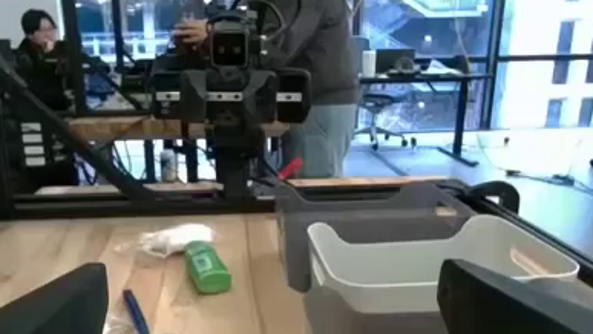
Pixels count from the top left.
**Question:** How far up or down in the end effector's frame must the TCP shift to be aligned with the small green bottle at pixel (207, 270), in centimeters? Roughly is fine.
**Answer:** Move 19 cm down.

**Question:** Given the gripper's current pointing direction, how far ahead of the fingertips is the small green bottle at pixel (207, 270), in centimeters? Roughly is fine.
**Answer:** 37 cm or so.

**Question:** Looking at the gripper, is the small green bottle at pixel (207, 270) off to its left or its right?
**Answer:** The small green bottle at pixel (207, 270)? left.

